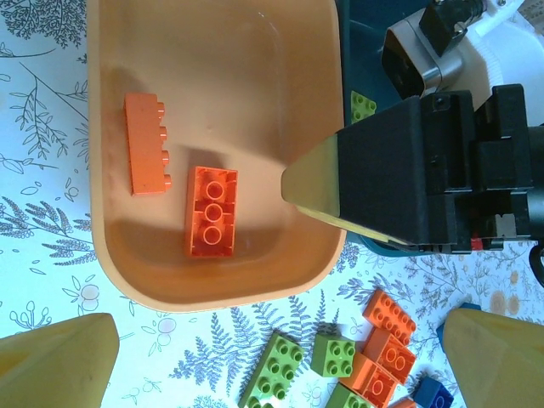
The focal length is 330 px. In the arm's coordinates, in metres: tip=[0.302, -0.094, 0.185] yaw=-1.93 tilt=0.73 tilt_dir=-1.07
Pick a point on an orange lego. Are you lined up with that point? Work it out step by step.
Orange lego: pixel (144, 110)
Spot straight below the gripper: (166, 271)
Gap right in the picture ~ -0.019 m
Gap up in the picture ~ 0.104 m
Picture right, in the arm's axes = (cos(yaw), sin(yaw)) = (cos(-1.93), sin(-1.93)) = (-0.352, -0.936)
Picture up, in the arm's axes = (-sin(yaw), cos(yaw)) = (0.936, -0.352)
Move = gap right * picture right + gap up * picture up = -0.019 * (-0.352, -0.936) + 0.104 * (0.936, -0.352) = (0.104, -0.019) m
Goal = tip + move = (0.302, -0.094) + (0.104, -0.019) = (0.406, -0.113) m
Length of the move = sqrt(0.104**2 + (-0.019)**2) = 0.106 m
Lined up (within 0.02 m)? 0.106 >= 0.02, so no
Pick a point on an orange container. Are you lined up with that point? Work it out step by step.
Orange container: pixel (242, 72)
Spot straight below the gripper: (166, 271)
Gap right in the picture ~ 0.060 m
Gap up in the picture ~ 0.158 m
Picture right, in the arm's axes = (cos(yaw), sin(yaw)) = (cos(-1.93), sin(-1.93)) = (-0.352, -0.936)
Picture up, in the arm's axes = (-sin(yaw), cos(yaw)) = (0.936, -0.352)
Move = gap right * picture right + gap up * picture up = 0.060 * (-0.352, -0.936) + 0.158 * (0.936, -0.352) = (0.127, -0.112) m
Goal = tip + move = (0.302, -0.094) + (0.127, -0.112) = (0.429, -0.206) m
Length of the move = sqrt(0.127**2 + (-0.112)**2) = 0.169 m
Lined up (within 0.02 m)? 0.169 >= 0.02, so no
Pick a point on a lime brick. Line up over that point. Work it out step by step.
Lime brick: pixel (333, 354)
Spot straight below the gripper: (166, 271)
Gap right in the picture ~ 0.138 m
Gap up in the picture ~ -0.081 m
Picture right, in the arm's axes = (cos(yaw), sin(yaw)) = (cos(-1.93), sin(-1.93)) = (-0.352, -0.936)
Picture up, in the arm's axes = (-sin(yaw), cos(yaw)) = (0.936, -0.352)
Move = gap right * picture right + gap up * picture up = 0.138 * (-0.352, -0.936) + (-0.081) * (0.936, -0.352) = (-0.124, -0.101) m
Goal = tip + move = (0.302, -0.094) + (-0.124, -0.101) = (0.178, -0.195) m
Length of the move = sqrt((-0.124)**2 + (-0.101)**2) = 0.160 m
Lined up before moving (within 0.02 m)? 0.160 >= 0.02, so no
